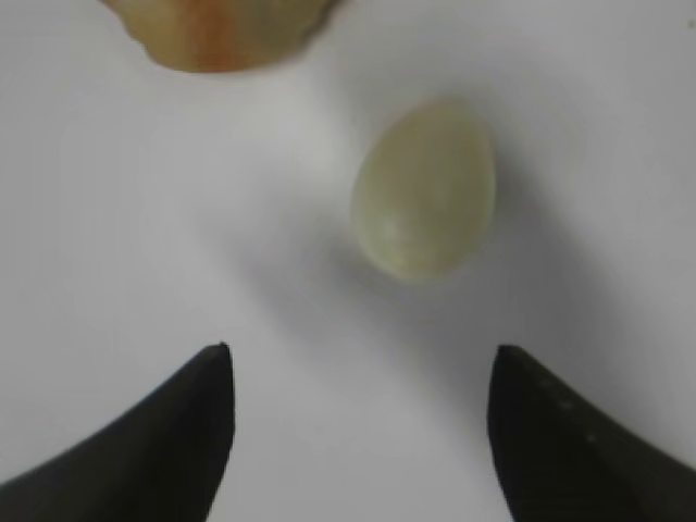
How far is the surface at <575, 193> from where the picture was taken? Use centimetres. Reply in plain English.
Along the camera's viewing axis, the surface at <575, 193> is 19.4 centimetres out.
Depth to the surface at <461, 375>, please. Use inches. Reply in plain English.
Measured from the camera, the surface at <461, 375> is 8.4 inches away.
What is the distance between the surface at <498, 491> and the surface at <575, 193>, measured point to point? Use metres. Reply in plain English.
The direct distance between the surface at <498, 491> and the surface at <575, 193> works out to 0.127 metres.
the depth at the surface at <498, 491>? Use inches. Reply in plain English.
Looking through the camera, the surface at <498, 491> is about 8.9 inches away.
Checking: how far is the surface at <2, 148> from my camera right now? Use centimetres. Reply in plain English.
The camera is separated from the surface at <2, 148> by 20.4 centimetres.
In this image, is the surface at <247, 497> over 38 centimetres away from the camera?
No
